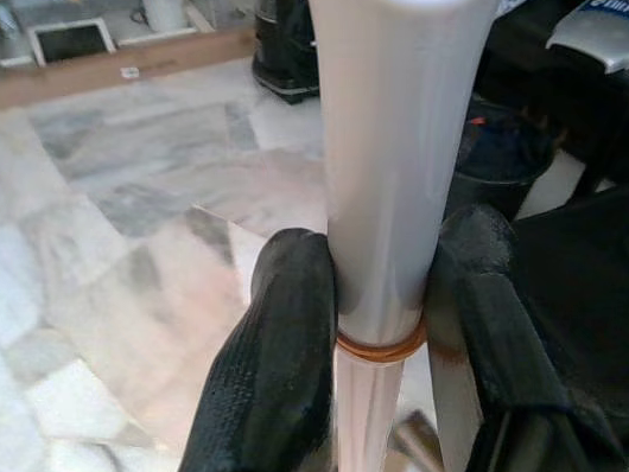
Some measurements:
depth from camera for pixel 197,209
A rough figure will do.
117 centimetres
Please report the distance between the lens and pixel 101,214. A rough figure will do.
117 centimetres
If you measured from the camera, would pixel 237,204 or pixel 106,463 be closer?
pixel 106,463
